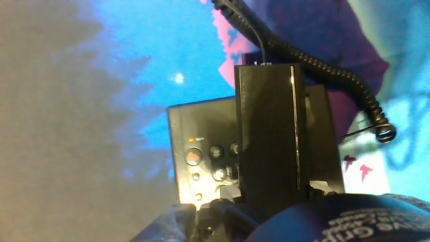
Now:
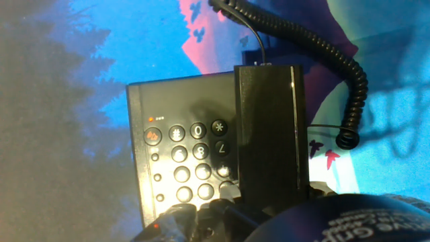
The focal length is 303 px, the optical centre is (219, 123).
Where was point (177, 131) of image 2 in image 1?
[217, 151]
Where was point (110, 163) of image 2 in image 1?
[149, 185]
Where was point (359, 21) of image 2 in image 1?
[390, 38]
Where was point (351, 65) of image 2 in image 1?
moved
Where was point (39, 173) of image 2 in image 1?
[80, 196]
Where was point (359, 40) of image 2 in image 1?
[390, 57]
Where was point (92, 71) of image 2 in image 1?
[133, 96]
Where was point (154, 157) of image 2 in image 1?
[195, 177]
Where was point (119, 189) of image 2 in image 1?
[158, 210]
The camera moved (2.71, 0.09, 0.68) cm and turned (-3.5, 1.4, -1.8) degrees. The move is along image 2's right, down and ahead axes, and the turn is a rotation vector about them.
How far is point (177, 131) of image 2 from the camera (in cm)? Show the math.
Same point in image 1: (217, 151)
Lens distortion: small
Without the rotation = (217, 151) rotated by (3.5, -1.4, 1.8) degrees = (209, 132)
Shift in x = 209 - 177 = 32 px
Pixels from centre = 209 - 219 = -10 px
Depth = (focal length × move right - pixels from centre × move ahead) / shift = (303 × 2.71 - (-10) × 0.68) / 32 = (821.13 - (-6.8)) / 32 = 827.93 / 32 = 25.9 cm
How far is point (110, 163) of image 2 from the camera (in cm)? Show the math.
Same point in image 1: (149, 185)
Lens distortion: small
Without the rotation = (149, 185) rotated by (3.5, -1.4, 1.8) degrees = (140, 164)
Shift in x = 140 - 110 = 30 px
Pixels from centre = 140 - 219 = -79 px
Depth = (focal length × move right - pixels from centre × move ahead) / shift = (303 × 2.71 - (-79) × 0.68) / 30 = (821.13 - (-53.72)) / 30 = 874.85 / 30 = 29.2 cm
